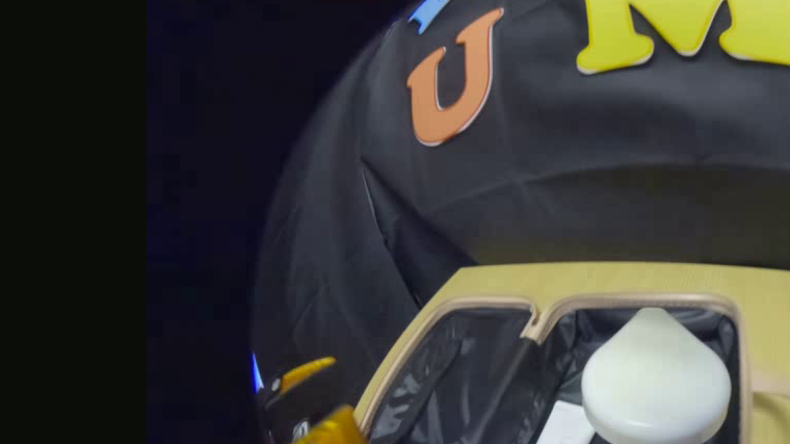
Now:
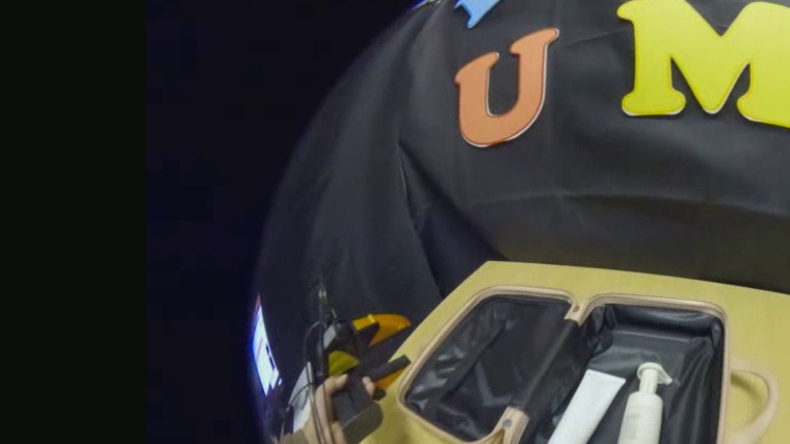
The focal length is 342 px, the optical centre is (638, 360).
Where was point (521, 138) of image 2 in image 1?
[472, 126]
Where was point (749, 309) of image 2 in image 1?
[766, 298]
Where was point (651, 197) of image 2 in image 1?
[628, 169]
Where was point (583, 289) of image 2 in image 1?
[551, 293]
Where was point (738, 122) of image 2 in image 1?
[724, 62]
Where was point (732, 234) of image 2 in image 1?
[733, 205]
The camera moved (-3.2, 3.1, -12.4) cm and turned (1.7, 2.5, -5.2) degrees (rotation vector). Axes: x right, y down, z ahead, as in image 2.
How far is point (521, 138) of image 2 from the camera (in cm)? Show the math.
In image 1: (472, 126)
Lens distortion: too large to triangulate
Estimated depth ~ 54.7 cm
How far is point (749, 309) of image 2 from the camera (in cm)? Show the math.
In image 1: (766, 298)
Lens distortion: too large to triangulate
Estimated depth ~ 61.3 cm
